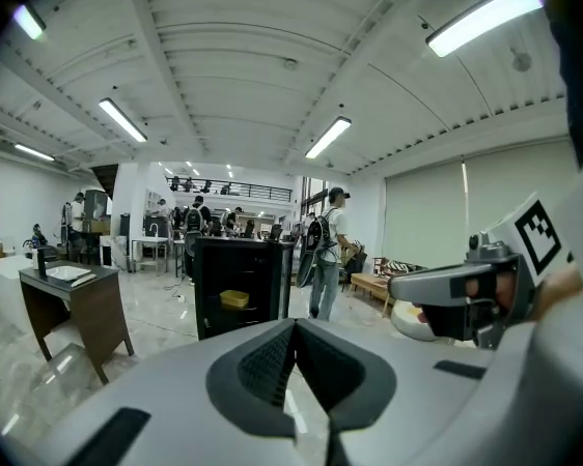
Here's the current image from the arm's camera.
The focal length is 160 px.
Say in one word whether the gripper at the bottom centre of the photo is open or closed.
Closed
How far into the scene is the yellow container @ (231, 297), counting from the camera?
0.86 m.
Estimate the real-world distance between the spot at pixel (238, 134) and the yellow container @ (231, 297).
2.97 m.
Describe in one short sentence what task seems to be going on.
Someone seems to be using hand-held grippers in a large workshop-like room, but no object is clearly being handled yet.
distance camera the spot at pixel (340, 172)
4.13 m.
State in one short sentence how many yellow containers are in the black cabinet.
There is one yellow container in the black cabinet.
